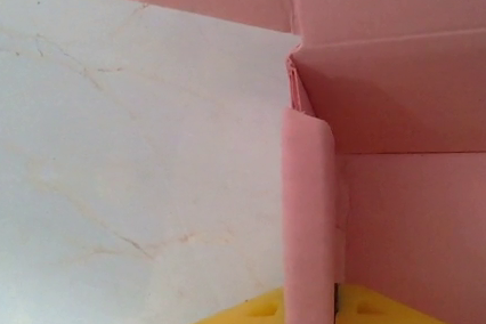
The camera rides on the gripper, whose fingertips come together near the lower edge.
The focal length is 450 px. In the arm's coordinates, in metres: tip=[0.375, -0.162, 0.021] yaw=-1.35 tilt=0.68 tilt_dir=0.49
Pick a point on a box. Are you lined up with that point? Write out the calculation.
Box: pixel (309, 213)
Going straight down, the gripper lands at: (321, 306)
Offset right in the picture ≈ 0.007 m, after correcting for the viewing angle (in raw pixels, the point is left of the landing spot)
Offset up in the picture ≈ 0.018 m
Picture right, in the arm's axes = (cos(yaw), sin(yaw)) = (cos(-1.35), sin(-1.35)) = (0.219, -0.976)
Picture up, in the arm's axes = (-sin(yaw), cos(yaw)) = (0.976, 0.219)
Move = offset right * picture right + offset up * picture up = 0.007 * (0.219, -0.976) + 0.018 * (0.976, 0.219) = (0.019, -0.003) m
New position = tip + move = (0.375, -0.162) + (0.019, -0.003) = (0.394, -0.165) m
Distance to move = sqrt(0.019^2 + (-0.003)^2) = 0.019 m
Lined up (within 0.02 m)? 0.019 < 0.02, so yes
